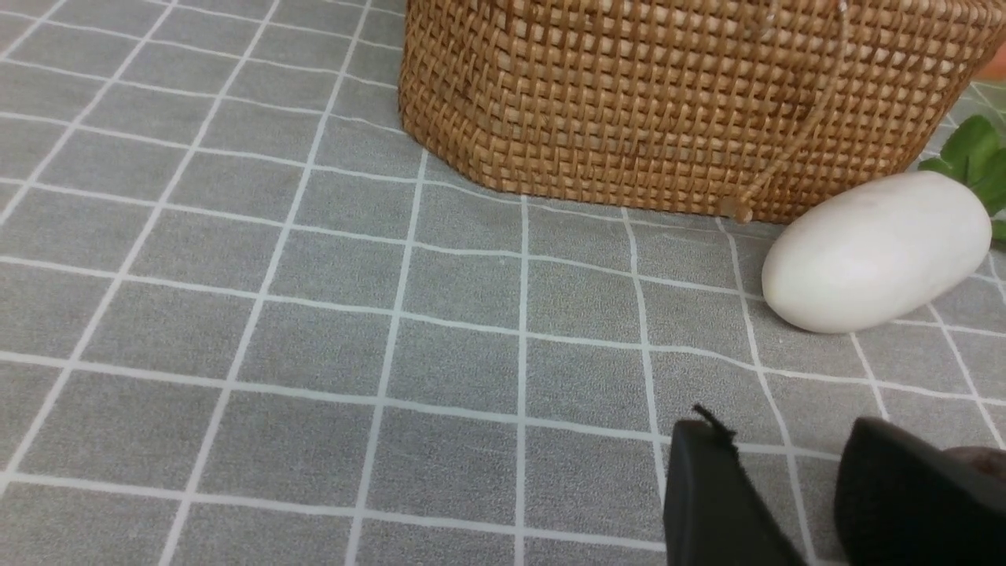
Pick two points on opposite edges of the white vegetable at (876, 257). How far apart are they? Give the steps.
Physical size ≈ 5.6 cm
Endpoints: (848, 190), (900, 315)
Size in the image = √((900 − 848)² + (315 − 190)²) = 135 px
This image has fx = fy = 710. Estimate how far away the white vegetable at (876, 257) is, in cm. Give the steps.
Distance from the camera = focal length × physical size ÷ size in the image = 710 × 5.6 ÷ 135 = 29.5 cm
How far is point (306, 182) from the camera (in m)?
0.305
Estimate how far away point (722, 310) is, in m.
0.303
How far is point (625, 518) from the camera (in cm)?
22.6
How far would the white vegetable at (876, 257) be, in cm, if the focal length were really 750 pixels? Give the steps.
Distance from the camera = focal length × physical size ÷ size in the image = 750 × 5.6 ÷ 135 = 31.1 cm
